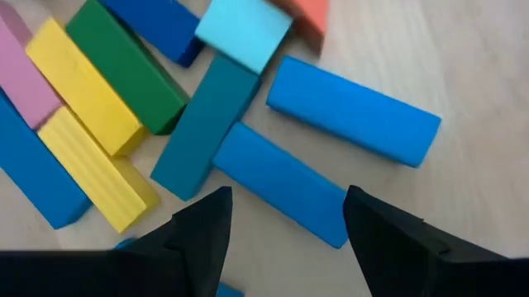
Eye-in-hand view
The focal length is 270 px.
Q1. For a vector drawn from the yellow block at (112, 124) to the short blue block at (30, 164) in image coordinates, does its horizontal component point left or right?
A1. left

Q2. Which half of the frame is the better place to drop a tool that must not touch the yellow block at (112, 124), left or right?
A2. right

